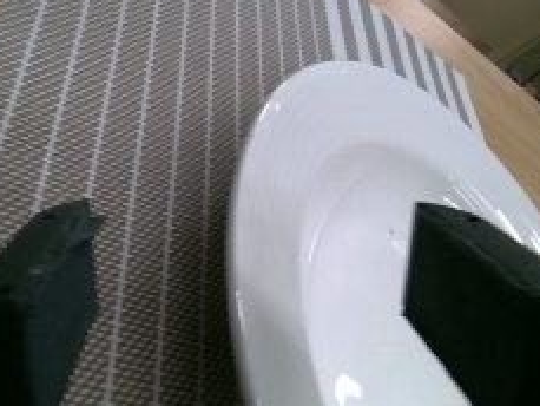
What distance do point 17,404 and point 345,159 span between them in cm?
13.8

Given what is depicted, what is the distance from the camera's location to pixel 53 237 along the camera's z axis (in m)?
0.08

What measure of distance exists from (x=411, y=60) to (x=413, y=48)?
19mm

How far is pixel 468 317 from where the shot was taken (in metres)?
0.09

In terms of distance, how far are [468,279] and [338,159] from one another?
0.09 meters

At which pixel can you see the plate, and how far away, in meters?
(345, 197), 0.192 meters

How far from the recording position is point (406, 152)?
0.21 metres

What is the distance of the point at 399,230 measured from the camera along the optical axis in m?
0.22

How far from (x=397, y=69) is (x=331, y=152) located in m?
0.17

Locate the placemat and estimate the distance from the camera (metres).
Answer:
(109, 102), 0.152 metres

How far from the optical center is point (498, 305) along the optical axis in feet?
0.26

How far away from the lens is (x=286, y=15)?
0.825 feet

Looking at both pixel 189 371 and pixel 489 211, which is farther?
pixel 489 211

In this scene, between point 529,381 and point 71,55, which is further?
point 71,55

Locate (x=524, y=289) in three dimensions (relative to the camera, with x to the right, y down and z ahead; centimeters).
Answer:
(3.5, 1.2, 7.6)

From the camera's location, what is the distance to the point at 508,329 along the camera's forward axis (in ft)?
0.26

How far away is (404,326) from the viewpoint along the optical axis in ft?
0.67

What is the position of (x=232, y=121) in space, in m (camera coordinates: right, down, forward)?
(-0.014, -0.030, 0.188)

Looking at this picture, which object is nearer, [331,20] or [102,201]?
[102,201]
